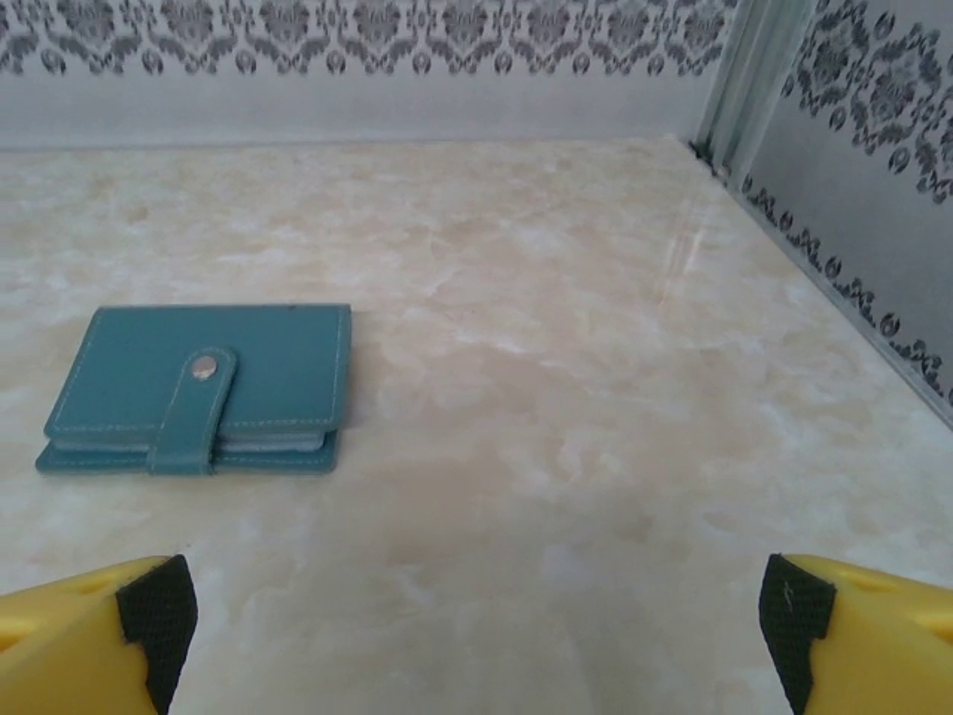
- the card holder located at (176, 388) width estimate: 10.4 cm
